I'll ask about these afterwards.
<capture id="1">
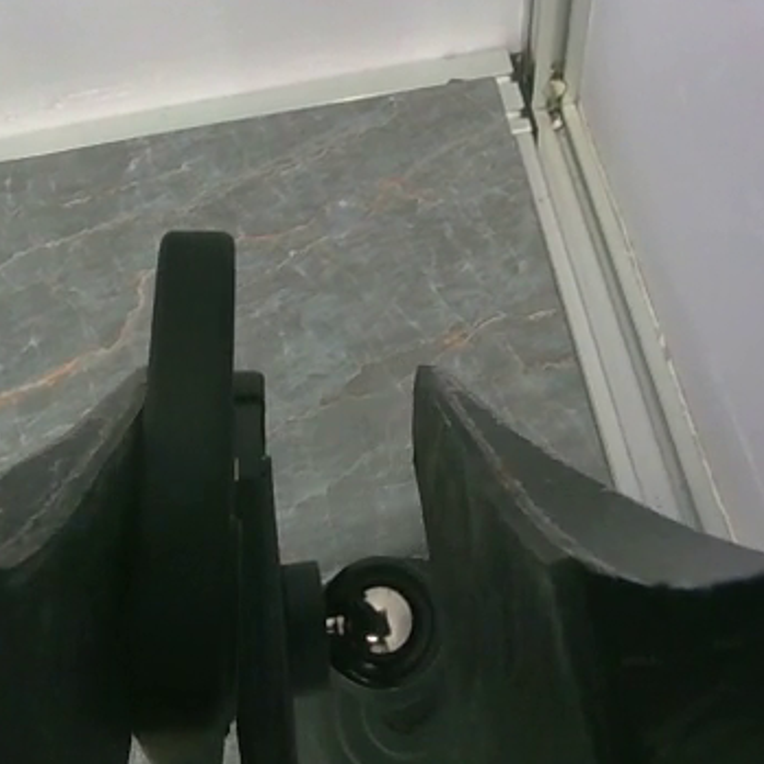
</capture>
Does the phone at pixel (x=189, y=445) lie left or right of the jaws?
From the hand's current position, the phone at pixel (x=189, y=445) is to the left.

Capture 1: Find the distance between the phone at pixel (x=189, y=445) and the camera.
The phone at pixel (x=189, y=445) appears at a camera distance of 116 mm.

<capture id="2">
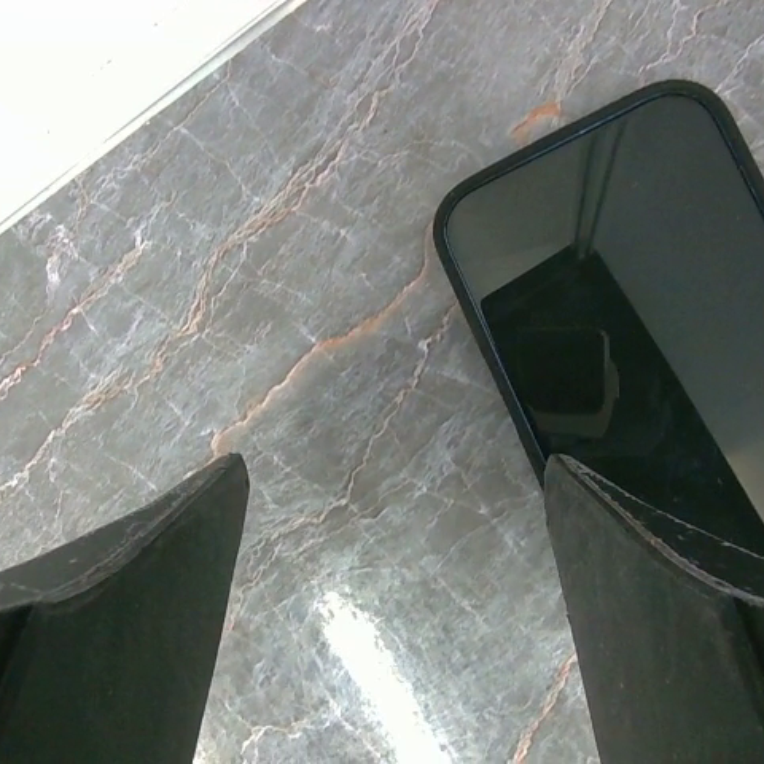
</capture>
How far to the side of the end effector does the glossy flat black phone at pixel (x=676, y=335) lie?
The side offset from the fingertips to the glossy flat black phone at pixel (x=676, y=335) works out to 68 mm to the right.

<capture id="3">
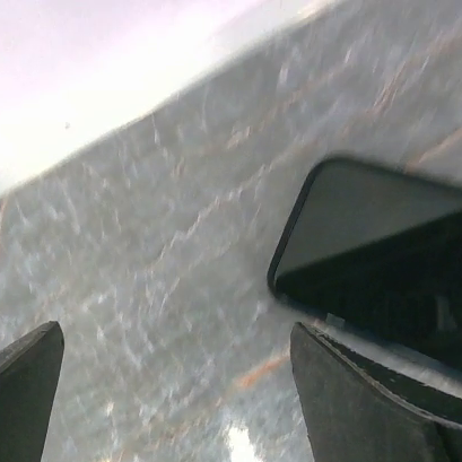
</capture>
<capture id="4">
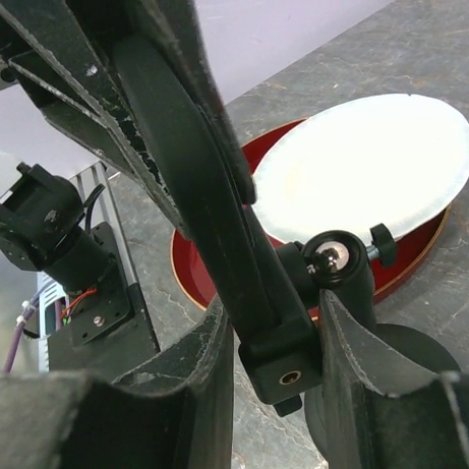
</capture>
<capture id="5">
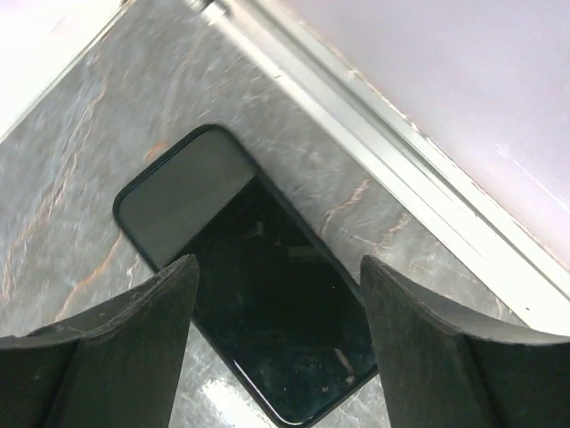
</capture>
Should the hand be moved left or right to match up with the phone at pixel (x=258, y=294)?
With the gripper as reference, the phone at pixel (x=258, y=294) sits to the left.

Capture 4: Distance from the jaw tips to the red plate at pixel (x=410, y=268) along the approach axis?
The red plate at pixel (x=410, y=268) lies ahead of the gripper tips, along the gripper axis, by 108 mm.

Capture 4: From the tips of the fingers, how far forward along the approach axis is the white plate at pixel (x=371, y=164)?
The along-axis distance from the fingertips to the white plate at pixel (x=371, y=164) works out to 243 mm.

